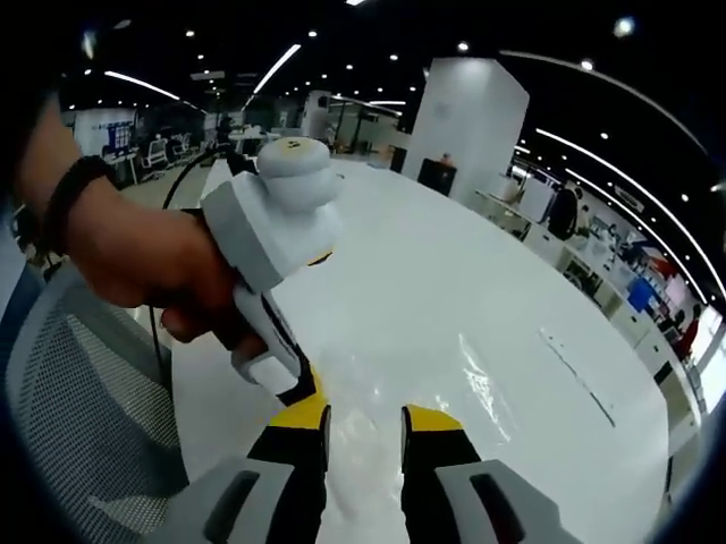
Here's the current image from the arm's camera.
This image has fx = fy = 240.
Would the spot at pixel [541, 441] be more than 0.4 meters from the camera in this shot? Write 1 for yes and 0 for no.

0

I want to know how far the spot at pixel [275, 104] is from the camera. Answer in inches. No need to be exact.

138 inches.

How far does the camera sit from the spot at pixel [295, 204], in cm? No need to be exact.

10 centimeters.

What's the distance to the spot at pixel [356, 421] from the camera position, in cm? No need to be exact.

20 centimeters.

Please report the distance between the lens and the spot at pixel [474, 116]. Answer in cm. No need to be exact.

160 centimeters.

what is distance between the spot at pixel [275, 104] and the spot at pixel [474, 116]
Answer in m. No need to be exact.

3.93 meters.

